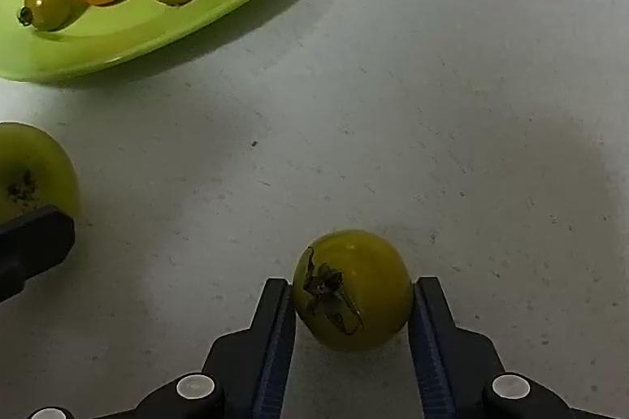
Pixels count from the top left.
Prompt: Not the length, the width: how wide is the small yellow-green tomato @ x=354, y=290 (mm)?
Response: 27

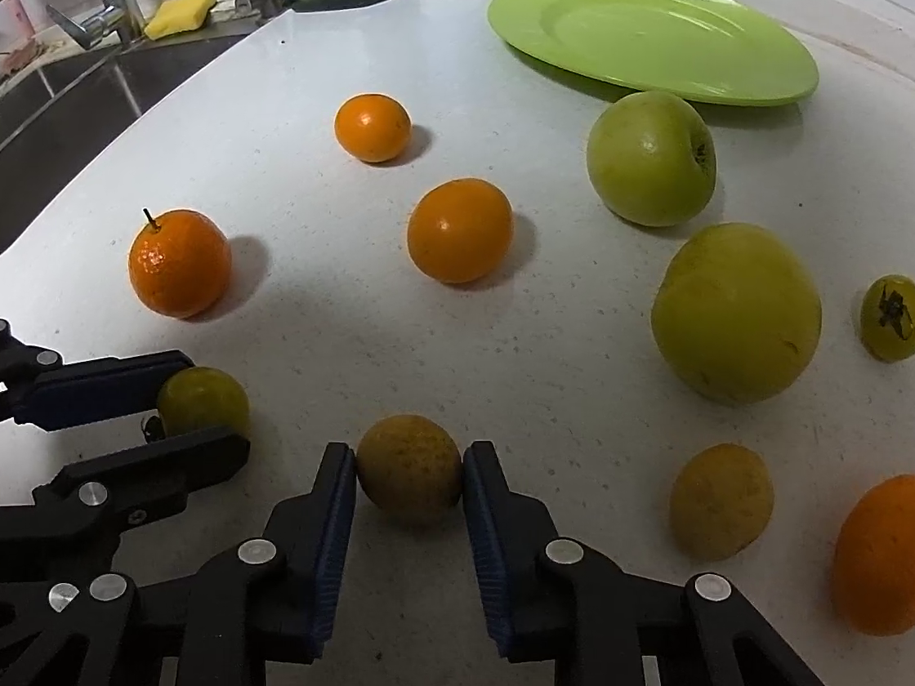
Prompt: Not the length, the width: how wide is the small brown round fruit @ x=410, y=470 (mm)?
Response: 28

